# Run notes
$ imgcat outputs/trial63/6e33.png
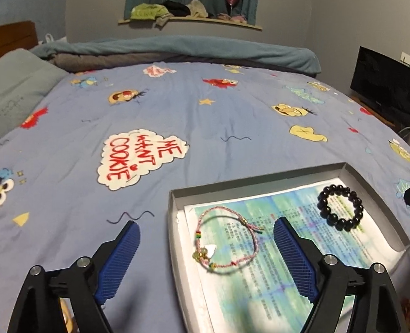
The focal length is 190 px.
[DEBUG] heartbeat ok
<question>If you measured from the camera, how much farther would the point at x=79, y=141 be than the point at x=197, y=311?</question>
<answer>18.4 cm.</answer>
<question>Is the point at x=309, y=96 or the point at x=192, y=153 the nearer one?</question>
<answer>The point at x=192, y=153.</answer>
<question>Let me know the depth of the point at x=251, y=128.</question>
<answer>39.1 cm.</answer>
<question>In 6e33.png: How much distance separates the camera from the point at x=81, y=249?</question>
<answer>16.8 cm.</answer>
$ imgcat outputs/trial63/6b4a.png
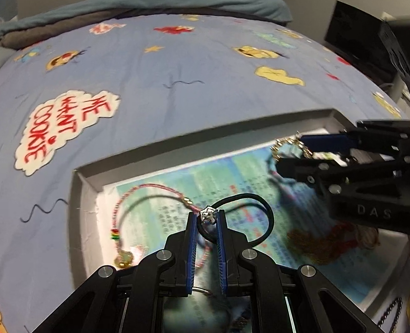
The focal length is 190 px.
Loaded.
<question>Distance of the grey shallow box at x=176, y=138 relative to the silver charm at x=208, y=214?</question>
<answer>6.2 cm.</answer>
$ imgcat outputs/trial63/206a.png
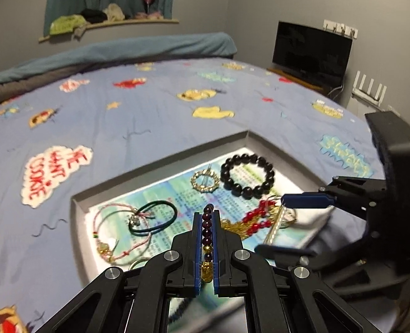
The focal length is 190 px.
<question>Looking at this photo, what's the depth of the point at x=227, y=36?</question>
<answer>108.6 cm.</answer>
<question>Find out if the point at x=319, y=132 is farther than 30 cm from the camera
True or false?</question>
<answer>True.</answer>
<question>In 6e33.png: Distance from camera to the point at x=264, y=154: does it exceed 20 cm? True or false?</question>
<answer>True.</answer>
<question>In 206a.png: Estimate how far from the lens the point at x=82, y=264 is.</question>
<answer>13.8 cm.</answer>
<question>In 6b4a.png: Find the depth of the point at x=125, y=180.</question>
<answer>14.9 cm.</answer>
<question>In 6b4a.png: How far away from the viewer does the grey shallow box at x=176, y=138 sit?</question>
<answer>14.7 cm.</answer>
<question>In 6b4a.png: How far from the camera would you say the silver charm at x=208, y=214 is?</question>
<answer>12.8 cm.</answer>
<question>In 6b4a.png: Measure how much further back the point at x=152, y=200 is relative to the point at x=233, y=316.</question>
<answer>4.9 cm.</answer>
